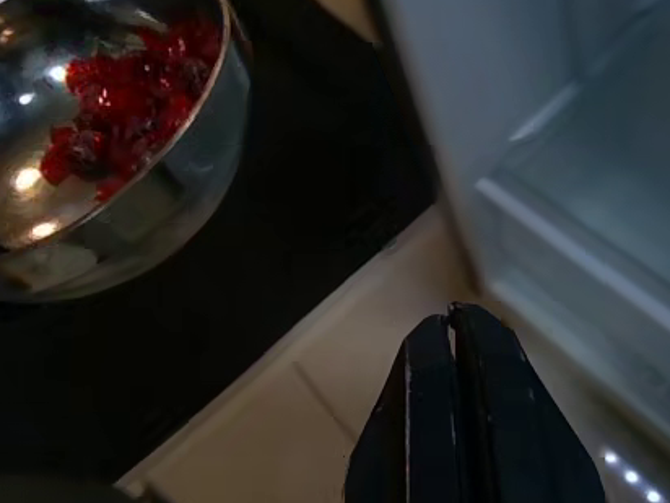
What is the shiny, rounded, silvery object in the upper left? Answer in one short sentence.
It is a metal bowl.
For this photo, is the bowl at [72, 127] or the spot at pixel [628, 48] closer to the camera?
bowl at [72, 127]
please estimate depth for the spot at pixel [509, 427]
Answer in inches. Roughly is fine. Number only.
3
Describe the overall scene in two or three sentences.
A shiny metal bowl holding glossy red pieces sits on a black surface at the upper left. A dark two-part gripper reaches in from the bottom, over a light tan surface. On the right is a pale, bluish-grey structure with raised edges, and a few small bright lights show near the bottom right corner.
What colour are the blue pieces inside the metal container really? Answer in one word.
Red
